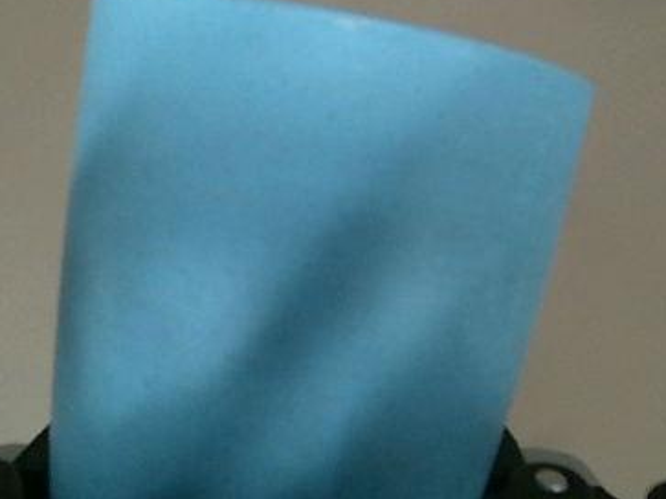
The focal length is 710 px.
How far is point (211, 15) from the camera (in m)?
0.09
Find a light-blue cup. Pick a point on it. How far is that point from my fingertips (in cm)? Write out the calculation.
Where the fingertips would meet: at (284, 425), depth ≈ 16.4 cm
Light-blue cup: at (320, 195), depth ≈ 9.0 cm
Forward = object depth - fingertip depth = 9.0 - 16.4 = -7.4 cm
Right of the fingertips ≈ 0.9 cm
Down from the fingertips ≈ -5.7 cm
Distance = √(forward² + right² + down²) = √((-7.4)² + 0.9² + (-5.7)²) = 9.4 cm
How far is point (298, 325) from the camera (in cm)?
9.3
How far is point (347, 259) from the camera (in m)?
0.09
